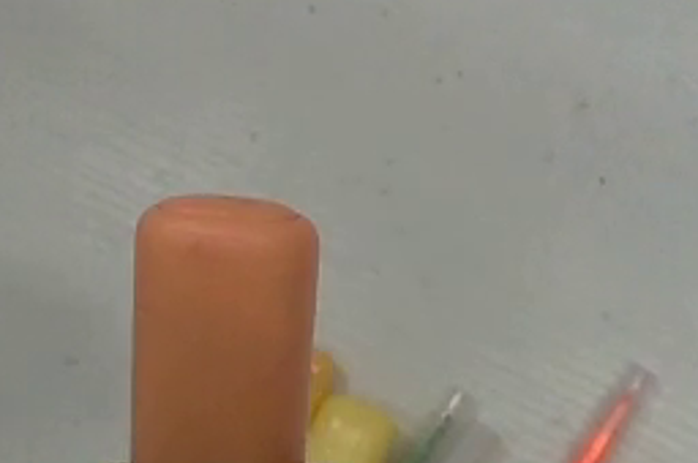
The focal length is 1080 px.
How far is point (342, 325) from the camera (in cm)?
32.8
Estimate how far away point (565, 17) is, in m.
0.330
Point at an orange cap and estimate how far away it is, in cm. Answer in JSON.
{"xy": [222, 265], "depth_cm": 12.8}
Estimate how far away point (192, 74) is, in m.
0.357
